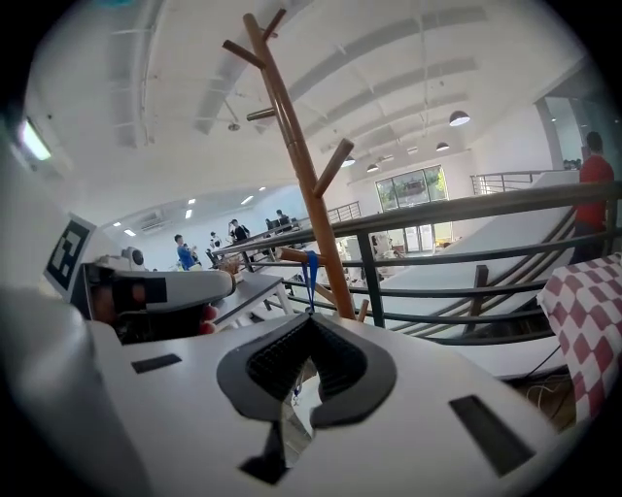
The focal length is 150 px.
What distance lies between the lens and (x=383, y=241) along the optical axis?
6.54 m

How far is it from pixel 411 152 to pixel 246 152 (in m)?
5.65

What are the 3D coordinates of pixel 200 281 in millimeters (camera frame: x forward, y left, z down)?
(103, 92, 31)

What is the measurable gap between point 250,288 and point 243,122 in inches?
145.35

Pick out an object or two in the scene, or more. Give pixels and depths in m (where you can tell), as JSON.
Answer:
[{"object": "blue strap", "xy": [310, 277]}, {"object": "coat rack", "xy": [302, 165], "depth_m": 0.205}]

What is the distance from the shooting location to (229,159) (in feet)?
9.51

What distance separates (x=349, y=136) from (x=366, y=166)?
174.9 centimetres

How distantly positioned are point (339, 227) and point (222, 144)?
3.70 meters

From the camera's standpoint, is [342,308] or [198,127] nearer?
[342,308]

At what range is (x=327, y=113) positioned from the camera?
3195 mm

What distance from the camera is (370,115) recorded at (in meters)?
3.29

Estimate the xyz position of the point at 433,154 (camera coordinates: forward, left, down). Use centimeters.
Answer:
(388.9, -442.3, -323.8)

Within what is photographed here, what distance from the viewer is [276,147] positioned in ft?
12.20

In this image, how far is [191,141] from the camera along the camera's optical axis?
2.21 metres

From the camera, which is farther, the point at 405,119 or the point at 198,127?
the point at 405,119

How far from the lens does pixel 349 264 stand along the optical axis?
2.652 ft

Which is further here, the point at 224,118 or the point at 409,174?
the point at 409,174

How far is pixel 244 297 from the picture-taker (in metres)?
0.87
